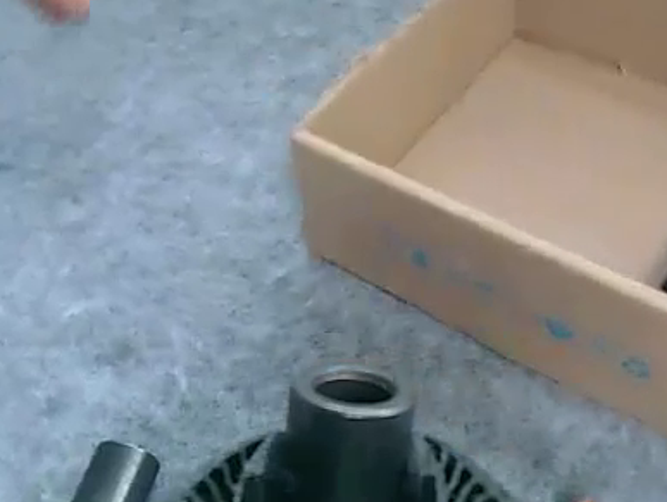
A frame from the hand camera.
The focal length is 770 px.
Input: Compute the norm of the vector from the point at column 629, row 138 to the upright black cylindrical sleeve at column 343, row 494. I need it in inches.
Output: approx 8.9 inches
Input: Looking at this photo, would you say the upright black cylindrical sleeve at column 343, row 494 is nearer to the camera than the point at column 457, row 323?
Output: yes
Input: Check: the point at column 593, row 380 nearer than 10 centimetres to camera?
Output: no
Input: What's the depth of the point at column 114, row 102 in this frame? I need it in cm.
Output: Close to 33.4 centimetres.
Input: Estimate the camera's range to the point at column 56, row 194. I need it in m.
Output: The point at column 56, row 194 sits about 0.301 metres away.
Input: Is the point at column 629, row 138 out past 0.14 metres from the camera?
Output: yes
